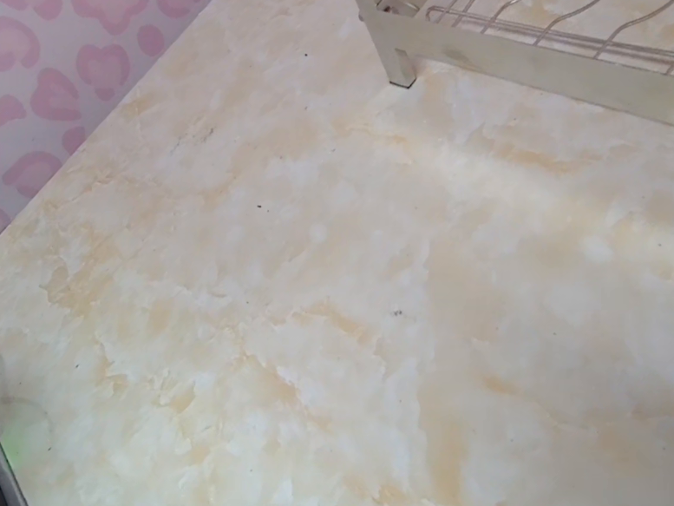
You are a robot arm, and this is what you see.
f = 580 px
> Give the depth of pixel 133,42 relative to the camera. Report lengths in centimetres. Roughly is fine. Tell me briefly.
About 69 centimetres.
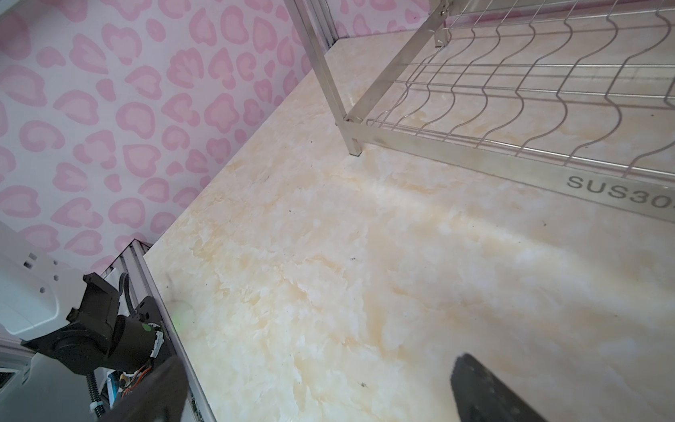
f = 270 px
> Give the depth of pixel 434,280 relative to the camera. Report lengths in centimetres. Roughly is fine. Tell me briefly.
About 29 centimetres.
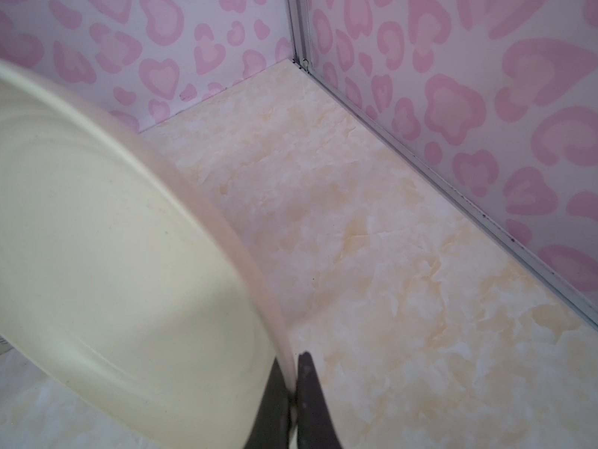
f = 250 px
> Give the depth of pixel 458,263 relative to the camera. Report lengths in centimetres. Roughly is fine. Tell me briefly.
About 28 centimetres.
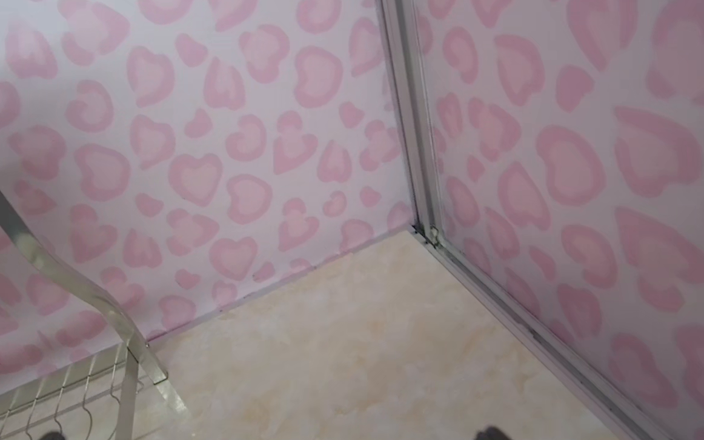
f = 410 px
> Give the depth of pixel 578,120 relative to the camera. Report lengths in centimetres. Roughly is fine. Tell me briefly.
About 38 centimetres.
